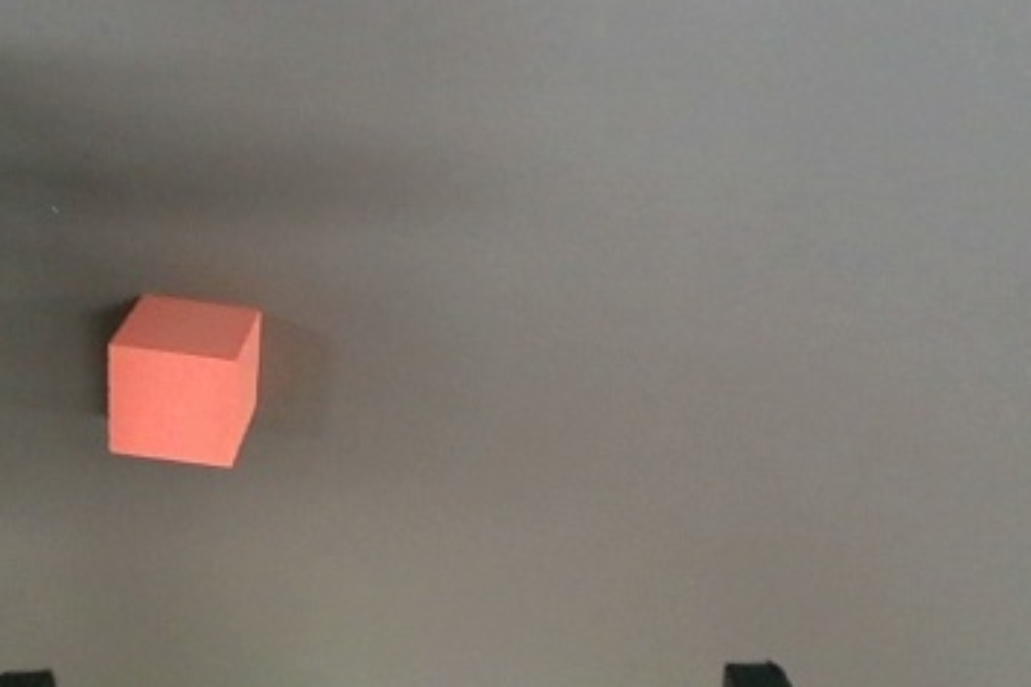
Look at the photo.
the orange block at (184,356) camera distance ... 53.8 cm.
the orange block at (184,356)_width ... 6.9 cm.
